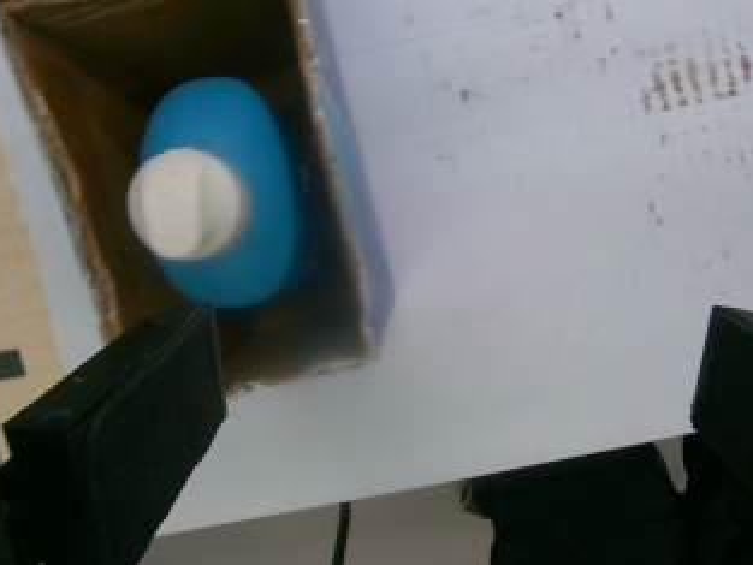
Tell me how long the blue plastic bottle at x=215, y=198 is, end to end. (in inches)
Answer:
About 3.3 inches
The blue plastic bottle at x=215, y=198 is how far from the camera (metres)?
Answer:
About 0.150 metres
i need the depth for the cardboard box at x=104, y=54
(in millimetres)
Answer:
About 223 millimetres
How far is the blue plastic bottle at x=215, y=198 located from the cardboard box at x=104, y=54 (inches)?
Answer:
About 5.1 inches
